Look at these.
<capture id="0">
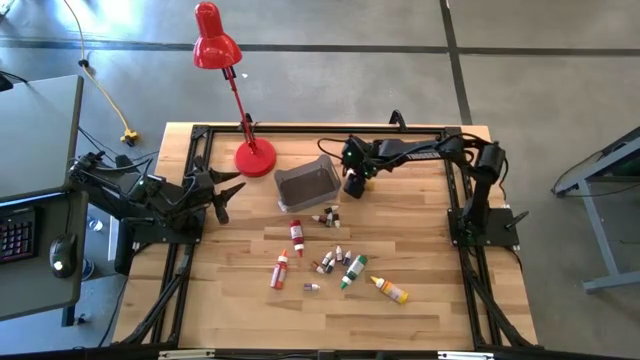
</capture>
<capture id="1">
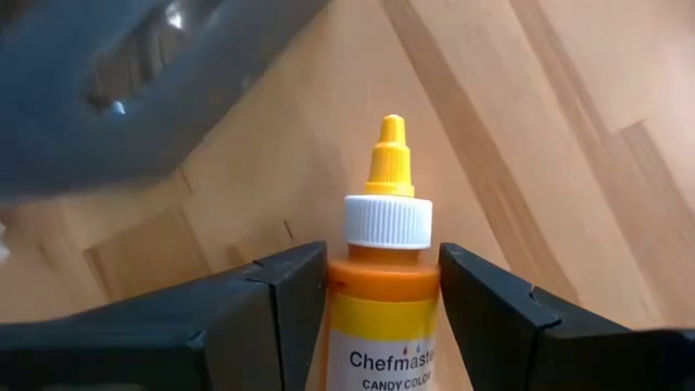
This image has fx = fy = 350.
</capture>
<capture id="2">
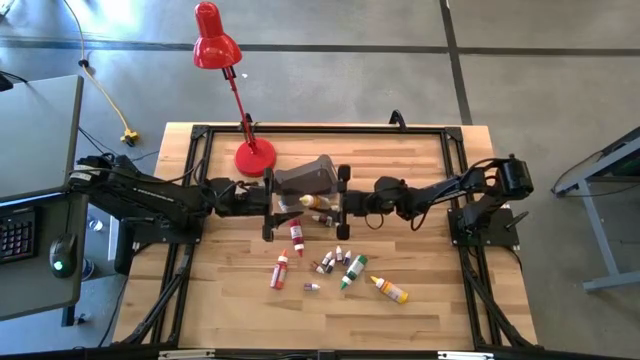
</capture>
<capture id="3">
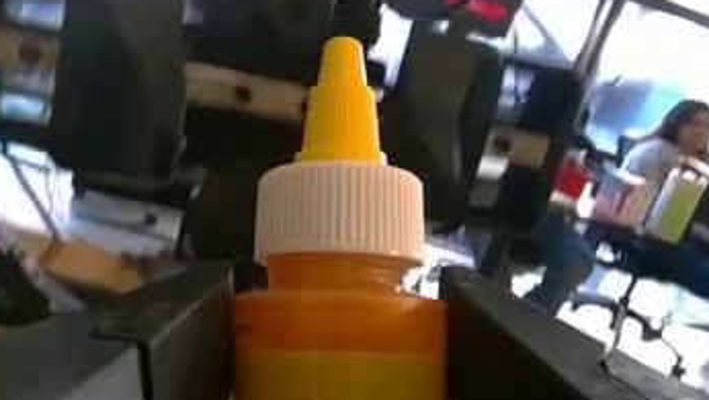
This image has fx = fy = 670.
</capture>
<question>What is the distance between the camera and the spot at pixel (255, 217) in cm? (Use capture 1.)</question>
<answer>The depth is 11.6 cm.</answer>
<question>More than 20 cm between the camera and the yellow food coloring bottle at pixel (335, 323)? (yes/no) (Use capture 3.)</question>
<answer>no</answer>
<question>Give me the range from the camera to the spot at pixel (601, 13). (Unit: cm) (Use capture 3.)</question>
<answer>It's about 341.5 cm away.</answer>
